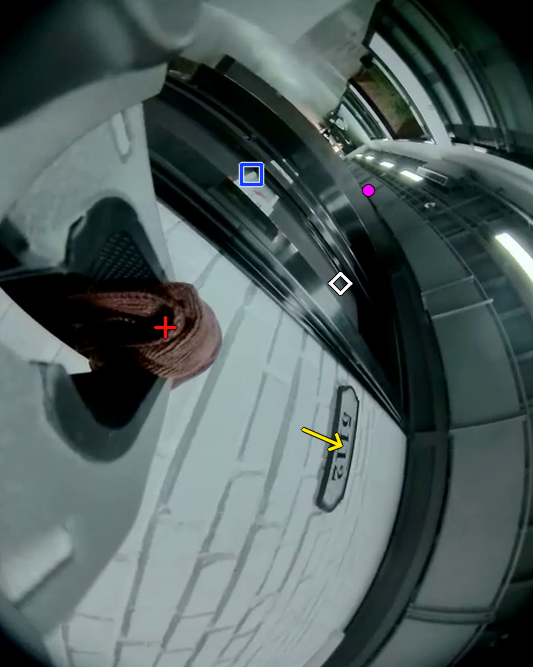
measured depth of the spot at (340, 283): 111.3 cm
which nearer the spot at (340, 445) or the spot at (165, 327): The spot at (165, 327)
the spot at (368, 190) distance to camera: 316.8 cm
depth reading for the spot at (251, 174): 70.7 cm
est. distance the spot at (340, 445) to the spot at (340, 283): 104.1 cm
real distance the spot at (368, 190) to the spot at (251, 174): 443.6 cm
